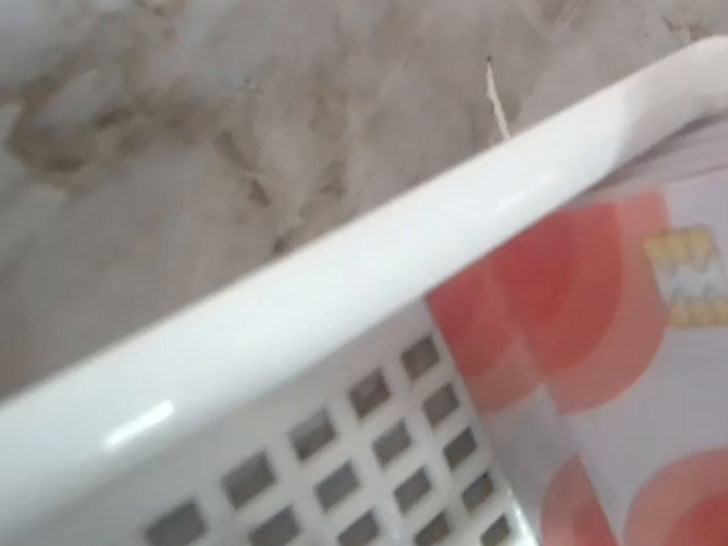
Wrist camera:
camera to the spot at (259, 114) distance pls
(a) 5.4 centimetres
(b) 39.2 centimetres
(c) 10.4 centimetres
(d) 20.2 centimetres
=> (c)
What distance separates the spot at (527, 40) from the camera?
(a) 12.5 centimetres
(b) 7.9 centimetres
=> (a)
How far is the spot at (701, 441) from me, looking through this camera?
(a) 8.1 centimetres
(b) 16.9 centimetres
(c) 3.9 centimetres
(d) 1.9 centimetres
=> (a)
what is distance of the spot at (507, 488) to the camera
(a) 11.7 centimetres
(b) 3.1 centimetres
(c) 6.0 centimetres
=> (a)
